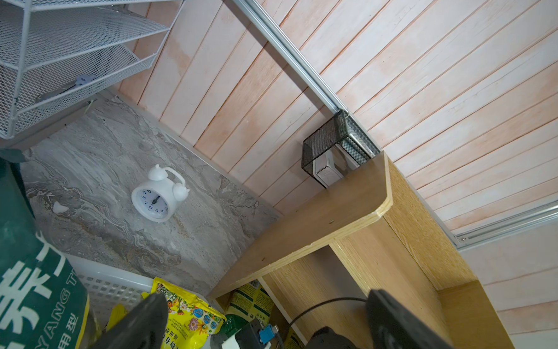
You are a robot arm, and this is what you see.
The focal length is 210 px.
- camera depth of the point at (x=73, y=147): 15.9 inches.
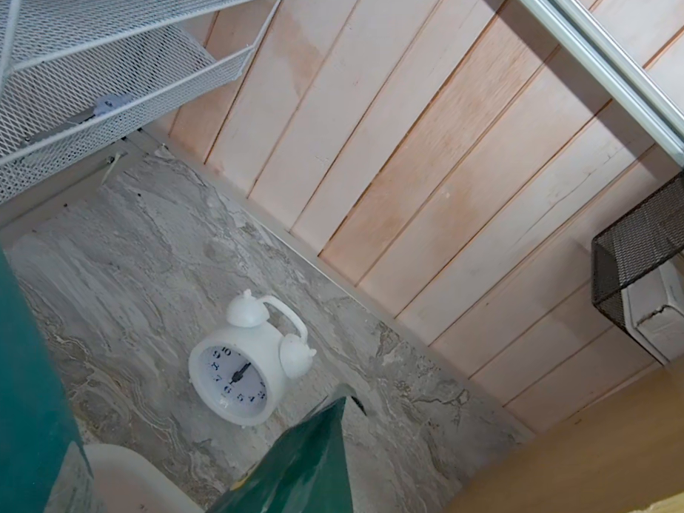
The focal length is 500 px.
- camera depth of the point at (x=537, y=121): 20.4 inches.
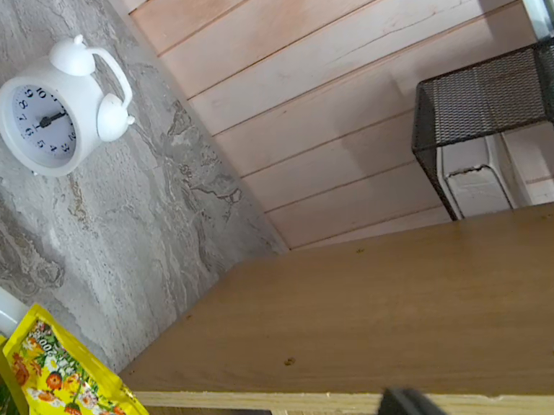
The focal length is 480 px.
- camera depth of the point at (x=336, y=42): 22.3 inches.
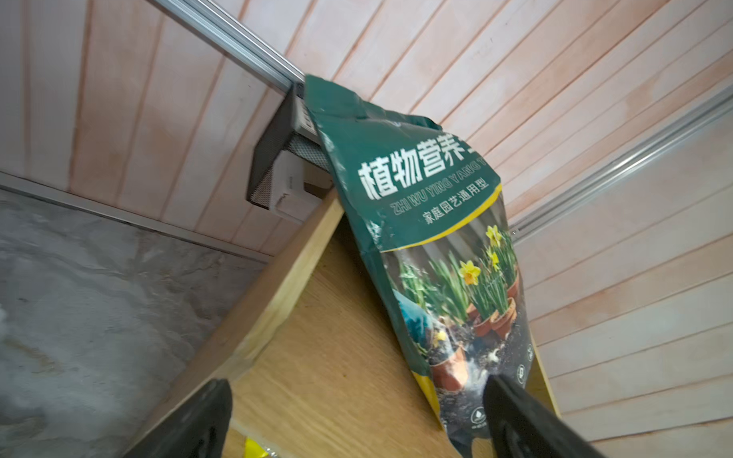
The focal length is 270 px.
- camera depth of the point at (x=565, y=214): 28.5 inches.
